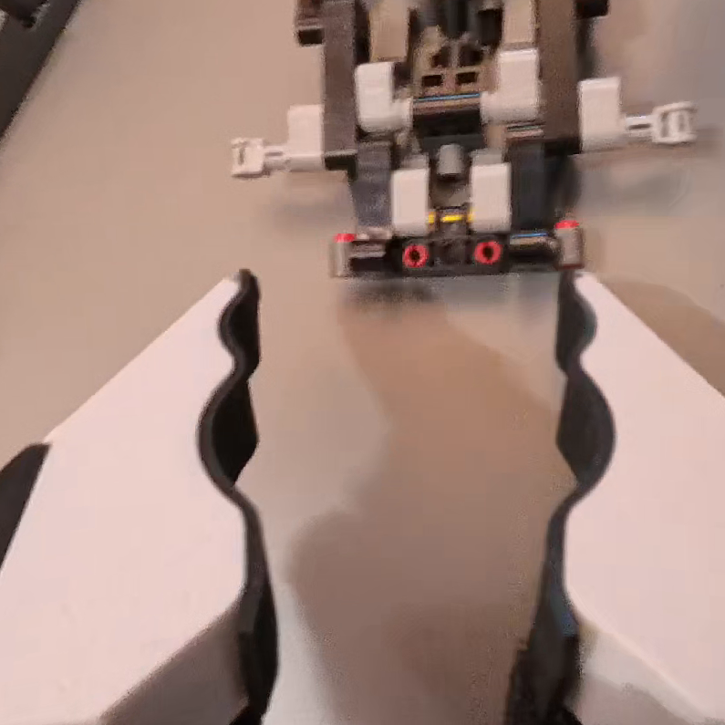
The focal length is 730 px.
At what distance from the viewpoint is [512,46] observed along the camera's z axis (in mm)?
168

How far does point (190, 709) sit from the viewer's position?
70 mm

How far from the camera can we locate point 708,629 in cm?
6.7

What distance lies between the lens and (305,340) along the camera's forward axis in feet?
0.588

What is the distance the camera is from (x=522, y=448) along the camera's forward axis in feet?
0.523

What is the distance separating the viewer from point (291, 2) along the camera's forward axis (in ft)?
0.672

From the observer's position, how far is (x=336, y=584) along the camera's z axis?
0.163 metres

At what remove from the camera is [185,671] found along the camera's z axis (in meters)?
0.068

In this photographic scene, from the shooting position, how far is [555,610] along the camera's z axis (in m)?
0.071
